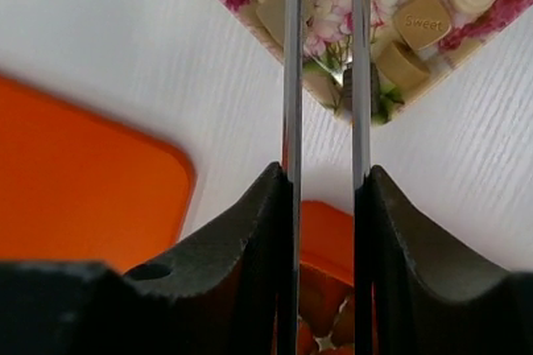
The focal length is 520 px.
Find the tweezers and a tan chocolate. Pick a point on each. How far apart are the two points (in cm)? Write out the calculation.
Tweezers: at (294, 25), depth ~ 14.1 cm
Tan chocolate: at (422, 19), depth ~ 25.5 cm
Difference in the image plane ~ 5.8 cm
Depth difference = 25.5 - 14.1 = 11.4 cm
Total distance = sqrt(difference in the image plane**2 + depth difference**2) = sqrt(5.8**2 + 11.4**2) = 12.8 cm
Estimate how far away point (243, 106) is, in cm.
29.1
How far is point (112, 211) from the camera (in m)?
0.320
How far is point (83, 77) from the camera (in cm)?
29.5
